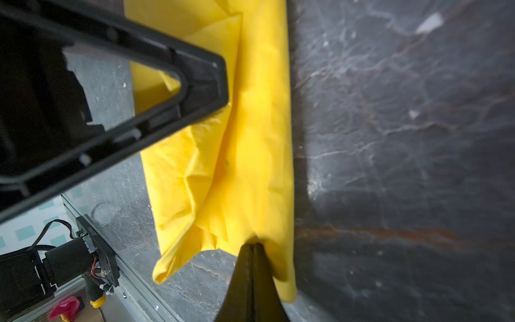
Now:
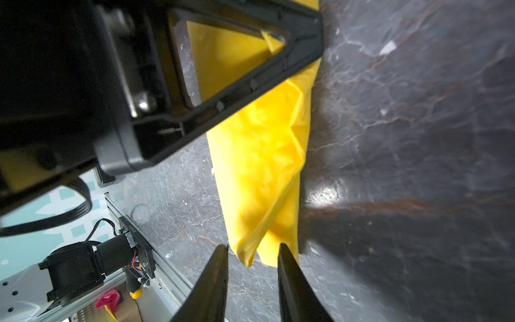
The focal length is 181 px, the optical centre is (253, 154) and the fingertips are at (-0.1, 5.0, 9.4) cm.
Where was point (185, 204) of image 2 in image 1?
[150, 209]
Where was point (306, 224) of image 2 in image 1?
[298, 247]
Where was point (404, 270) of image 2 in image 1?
[419, 312]
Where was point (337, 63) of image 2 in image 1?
[352, 43]
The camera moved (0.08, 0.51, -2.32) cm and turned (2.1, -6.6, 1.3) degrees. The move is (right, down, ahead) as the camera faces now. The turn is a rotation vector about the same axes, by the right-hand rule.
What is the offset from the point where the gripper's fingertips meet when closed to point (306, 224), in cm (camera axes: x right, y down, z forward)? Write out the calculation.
Match in image 1: (298, 247)
Lens distortion: small
Corrected for the turn = (298, 247) rotated by (-2.1, 6.6, -1.3) degrees = (324, 258)
Parallax in y = 258 - 224 = 34 px
Pixels from centre = 258 - 154 = 104 px
Depth = (focal length × move down - pixels from centre × move ahead) / parallax = (181 × 0.51 - 104 × (-2.32)) / 34 = (92.31 - (-241.28)) / 34 = 333.59 / 34 = 9.8 cm
Right of the camera ≈ 2.9 cm
Down from the camera ≈ 3.6 cm
From the fingertips = (right, down, depth) - fingertips = (2.9, 3.6, 9.8) - (-0.1, 5.0, 9.4) = (3.0, -1.4, 0.4) cm
If I closed now, would that point be between the fingertips? maybe
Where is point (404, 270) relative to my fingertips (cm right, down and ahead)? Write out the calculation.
Match in image 1: (419, 312)
Lens distortion: small
Corrected for the turn = (419, 312) rotated by (-2.1, 6.6, -1.3) degrees = (474, 341)
Parallax in y = 341 - 270 = 71 px
Pixels from centre = 341 - 154 = 187 px
Depth = (focal length × move down - pixels from centre × move ahead) / parallax = (181 × 0.51 - 187 × (-2.32)) / 71 = (92.31 - (-433.84)) / 71 = 526.15 / 71 = 7.4 cm
Right of the camera ≈ 6.2 cm
Down from the camera ≈ 4.5 cm
From the fingertips = (right, down, depth) - fingertips = (6.2, 4.5, 7.4) - (-0.1, 5.0, 9.4) = (6.3, -0.5, -2.0) cm
If I closed now, would that point be between the fingertips? no
